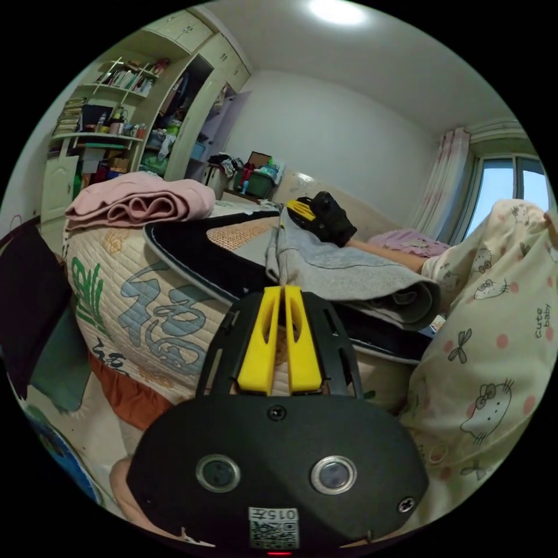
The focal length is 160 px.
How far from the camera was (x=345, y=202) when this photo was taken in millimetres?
2707

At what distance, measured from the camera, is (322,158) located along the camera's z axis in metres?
2.504

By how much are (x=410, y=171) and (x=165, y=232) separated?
392.4cm

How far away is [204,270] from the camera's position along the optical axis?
208mm

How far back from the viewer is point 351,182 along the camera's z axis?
256.1cm

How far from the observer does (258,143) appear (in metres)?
2.581

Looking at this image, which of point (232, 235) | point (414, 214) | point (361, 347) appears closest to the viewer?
point (361, 347)

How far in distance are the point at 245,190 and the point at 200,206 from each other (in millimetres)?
2555

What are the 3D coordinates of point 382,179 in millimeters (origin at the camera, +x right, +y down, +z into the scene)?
(1906, -1999, 2383)

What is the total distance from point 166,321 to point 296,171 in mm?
3357

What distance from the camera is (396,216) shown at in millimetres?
2573

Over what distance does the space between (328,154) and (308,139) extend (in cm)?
50.0

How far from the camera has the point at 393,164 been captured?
85.73 inches

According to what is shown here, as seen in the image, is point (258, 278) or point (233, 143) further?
point (233, 143)

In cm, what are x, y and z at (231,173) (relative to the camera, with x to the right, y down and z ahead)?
(-88.5, -196.5, 241.7)

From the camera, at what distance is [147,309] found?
0.212 m

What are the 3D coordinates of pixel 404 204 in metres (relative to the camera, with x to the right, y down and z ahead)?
(2.403, -1.569, 2.434)

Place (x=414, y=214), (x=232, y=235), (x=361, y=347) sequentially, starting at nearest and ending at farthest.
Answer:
(x=361, y=347) < (x=232, y=235) < (x=414, y=214)

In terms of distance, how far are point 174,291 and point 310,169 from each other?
334.7cm

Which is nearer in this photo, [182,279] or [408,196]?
[182,279]

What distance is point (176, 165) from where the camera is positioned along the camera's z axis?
2142 millimetres

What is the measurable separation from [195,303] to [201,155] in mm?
4001

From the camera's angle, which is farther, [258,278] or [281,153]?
[281,153]
